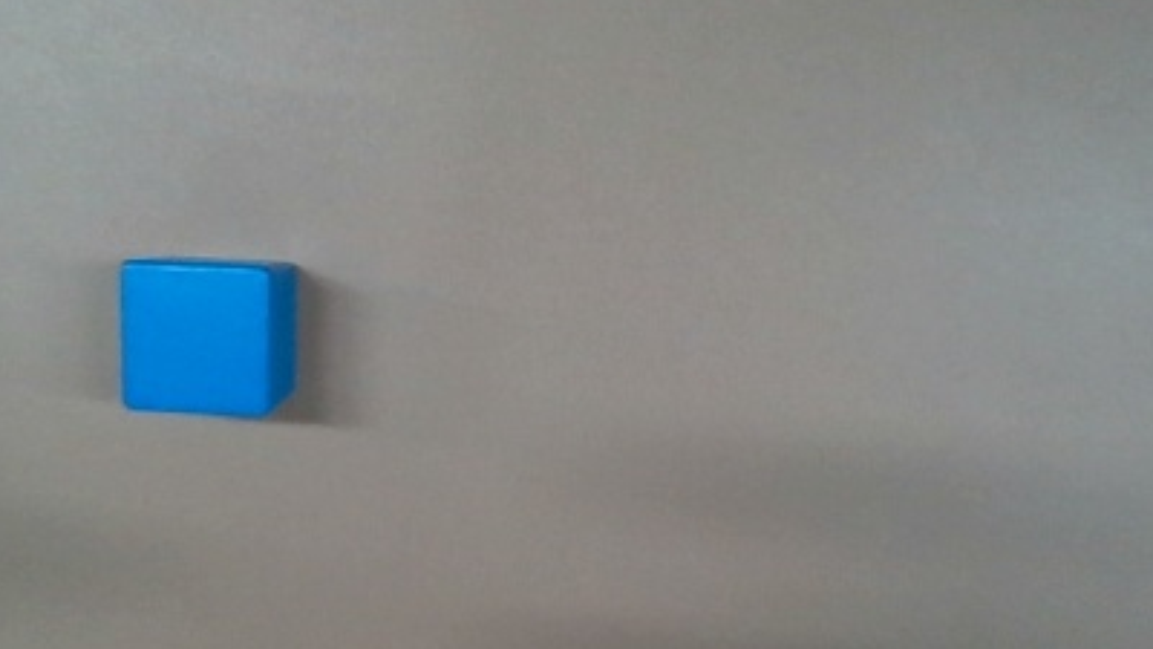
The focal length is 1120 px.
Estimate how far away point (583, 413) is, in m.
0.417
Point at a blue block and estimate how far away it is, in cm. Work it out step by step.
Pixel: (206, 324)
Opposite edges: (208, 261), (208, 413)
Apparent size = 413 - 261 = 152 px
True size ≈ 5.0 cm
Depth = focal length · true size / apparent size = 1120 · 5.0 / 152 = 36.8 cm
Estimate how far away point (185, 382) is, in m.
0.370
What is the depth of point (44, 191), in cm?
40.4
